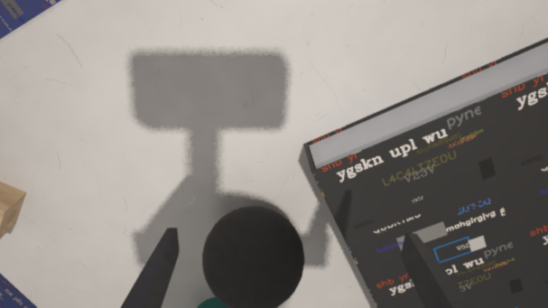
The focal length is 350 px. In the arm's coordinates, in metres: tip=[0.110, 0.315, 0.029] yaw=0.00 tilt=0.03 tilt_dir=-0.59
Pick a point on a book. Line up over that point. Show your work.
Book: pixel (450, 184)
Where the gripper would land: (277, 133)
Gap right in the picture ≈ 0.084 m
Gap up in the picture ≈ -0.012 m
Picture right, in the arm's axes = (cos(yaw), sin(yaw)) = (cos(0.00), sin(0.00)) = (1.000, 0.000)
Picture up, in the arm's axes = (-sin(yaw), cos(yaw)) = (0.000, 1.000)
Move = gap right × picture right + gap up × picture up = 0.084 × (1.000, 0.000) + (-0.012) × (0.000, 1.000) = (0.084, -0.012) m
Target = tip + move = (0.110, 0.315) + (0.084, -0.012) = (0.194, 0.303) m
Length of the move = √(0.084² + (-0.012)²) = 0.085 m
Lined up to begin with (within 0.02 m)? 0.085 ≥ 0.02, so no
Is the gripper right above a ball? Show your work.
Ball: pixel (253, 258)
Where the gripper would land: (277, 133)
Gap right in the picture ≈ -0.012 m
Gap up in the picture ≈ -0.045 m
Picture right, in the arm's axes = (cos(yaw), sin(yaw)) = (cos(0.00), sin(0.00)) = (1.000, 0.000)
Picture up, in the arm's axes = (-sin(yaw), cos(yaw)) = (0.000, 1.000)
Move = gap right × picture right + gap up × picture up = -0.012 × (1.000, 0.000) + (-0.045) × (0.000, 1.000) = (-0.012, -0.045) m
Target = tip + move = (0.110, 0.315) + (-0.012, -0.045) = (0.098, 0.270) m
Length of the move = √((-0.012)² + (-0.045)²) = 0.047 m
Lined up (within 0.02 m)? 0.047 ≥ 0.02, so no
